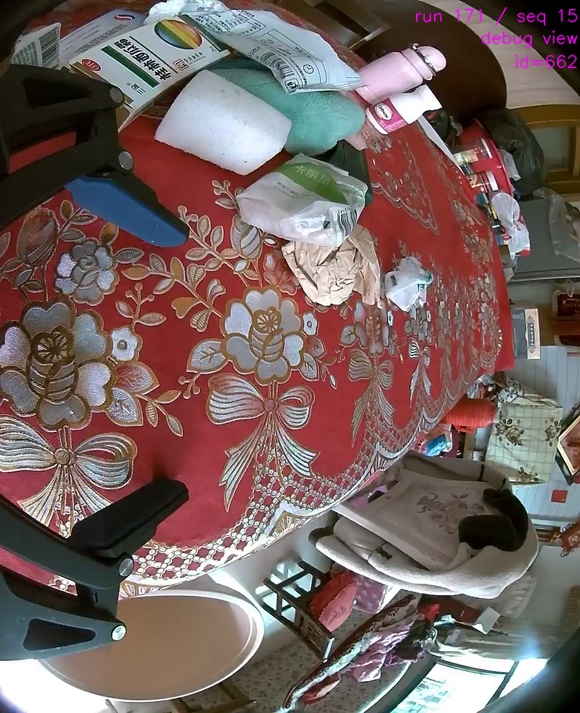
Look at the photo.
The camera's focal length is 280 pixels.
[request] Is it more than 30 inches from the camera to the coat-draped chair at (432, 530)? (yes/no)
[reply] no
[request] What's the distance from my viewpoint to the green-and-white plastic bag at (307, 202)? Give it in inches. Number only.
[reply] 4.3
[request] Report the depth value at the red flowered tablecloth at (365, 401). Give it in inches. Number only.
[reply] 7.6
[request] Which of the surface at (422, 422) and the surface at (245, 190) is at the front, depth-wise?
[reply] surface at (245, 190)
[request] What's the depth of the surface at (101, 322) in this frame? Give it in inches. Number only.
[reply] 3.7
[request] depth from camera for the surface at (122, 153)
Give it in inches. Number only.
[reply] 2.3
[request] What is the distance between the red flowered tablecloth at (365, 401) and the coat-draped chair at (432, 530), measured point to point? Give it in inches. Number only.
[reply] 22.4
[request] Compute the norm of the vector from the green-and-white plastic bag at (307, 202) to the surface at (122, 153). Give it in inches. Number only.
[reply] 3.2
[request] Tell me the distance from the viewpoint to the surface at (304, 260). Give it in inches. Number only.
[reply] 5.3
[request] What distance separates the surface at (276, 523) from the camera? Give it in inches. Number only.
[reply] 5.6
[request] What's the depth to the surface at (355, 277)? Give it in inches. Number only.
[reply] 5.4
